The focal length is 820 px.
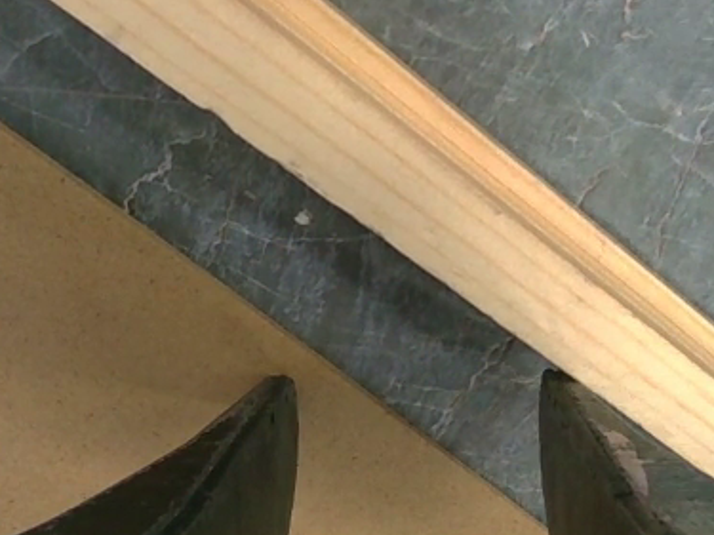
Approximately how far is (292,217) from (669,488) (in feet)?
0.252

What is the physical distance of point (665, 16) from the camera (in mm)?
128

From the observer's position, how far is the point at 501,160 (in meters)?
0.131

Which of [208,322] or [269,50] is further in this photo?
[208,322]

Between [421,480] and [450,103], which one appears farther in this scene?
[421,480]

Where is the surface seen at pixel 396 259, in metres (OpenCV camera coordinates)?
(0.007, -0.001, 0.145)

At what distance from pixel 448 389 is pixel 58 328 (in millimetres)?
71

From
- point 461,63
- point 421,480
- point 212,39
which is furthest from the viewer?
point 421,480

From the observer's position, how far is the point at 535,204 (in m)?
0.130

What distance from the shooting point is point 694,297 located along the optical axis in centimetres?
15.1

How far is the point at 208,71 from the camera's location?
0.110 m

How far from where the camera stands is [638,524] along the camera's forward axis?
0.256 feet

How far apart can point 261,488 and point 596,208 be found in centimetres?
7.4

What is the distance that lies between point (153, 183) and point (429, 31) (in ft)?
0.166

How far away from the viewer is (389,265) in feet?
0.477

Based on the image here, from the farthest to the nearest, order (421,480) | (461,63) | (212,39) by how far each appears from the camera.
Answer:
(421,480) > (461,63) > (212,39)

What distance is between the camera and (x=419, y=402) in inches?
6.22

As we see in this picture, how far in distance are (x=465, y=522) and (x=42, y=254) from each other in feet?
0.321

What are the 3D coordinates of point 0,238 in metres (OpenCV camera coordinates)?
(-0.057, -0.005, 0.138)

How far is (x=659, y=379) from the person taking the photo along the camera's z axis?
135 millimetres

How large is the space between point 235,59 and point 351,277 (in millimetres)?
49

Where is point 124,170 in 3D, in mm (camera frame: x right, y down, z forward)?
(-37, -15, 135)

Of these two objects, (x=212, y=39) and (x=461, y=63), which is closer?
(x=212, y=39)
